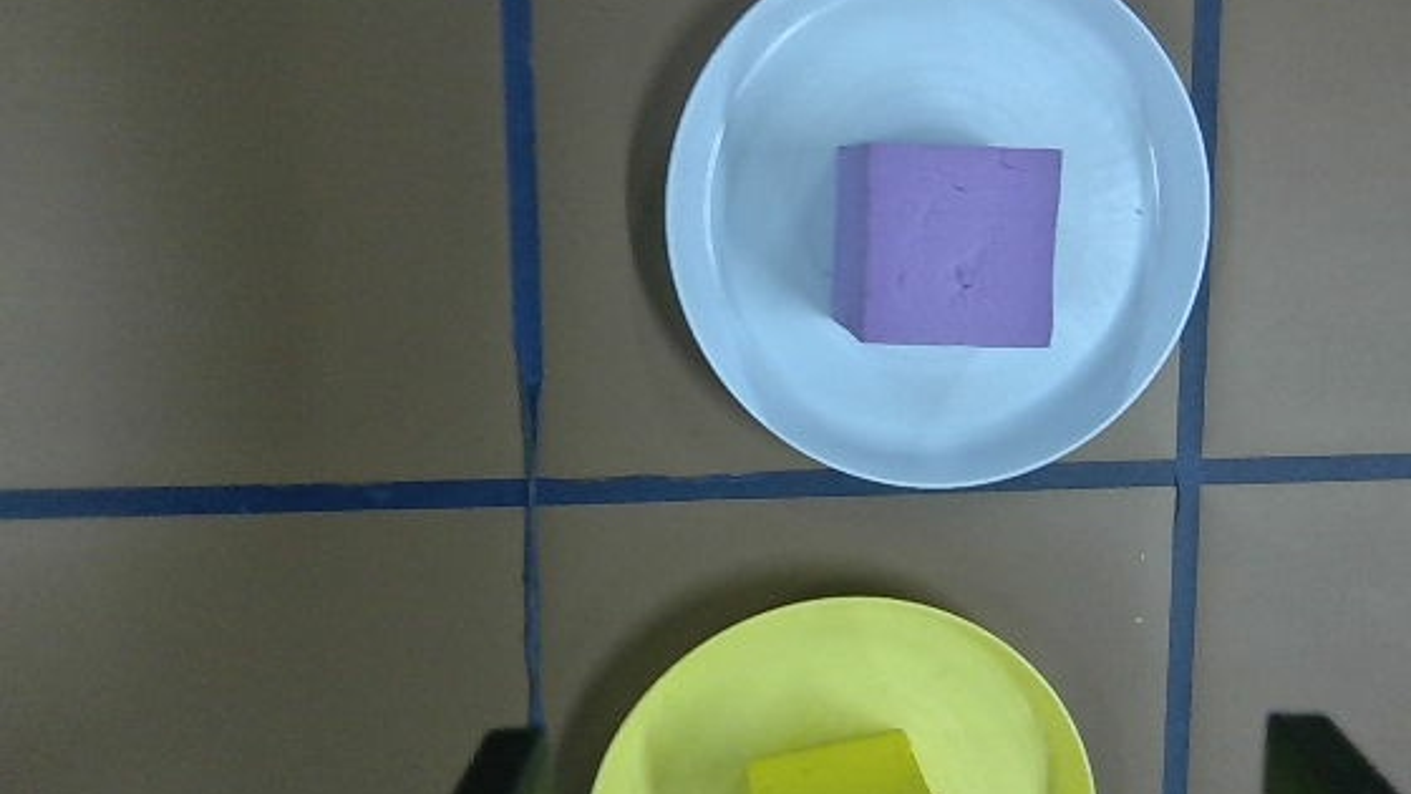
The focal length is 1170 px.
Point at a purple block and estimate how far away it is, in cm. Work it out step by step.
Position in the image: (946, 243)
Endpoints: (942, 345), (949, 146)
Size in pixels = √((949 − 942)² + (345 − 146)²) = 199 px
Physical size ≈ 6.1 cm
Distance = focal length × physical size ÷ size in pixels = 1170 × 6.1 ÷ 199 = 35.9 cm
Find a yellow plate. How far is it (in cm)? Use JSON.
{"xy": [656, 777], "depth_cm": 43.0}
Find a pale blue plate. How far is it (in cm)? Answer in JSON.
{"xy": [757, 200], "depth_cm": 40.8}
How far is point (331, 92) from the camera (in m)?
0.394
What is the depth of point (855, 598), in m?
0.427
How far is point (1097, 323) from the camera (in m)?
0.430
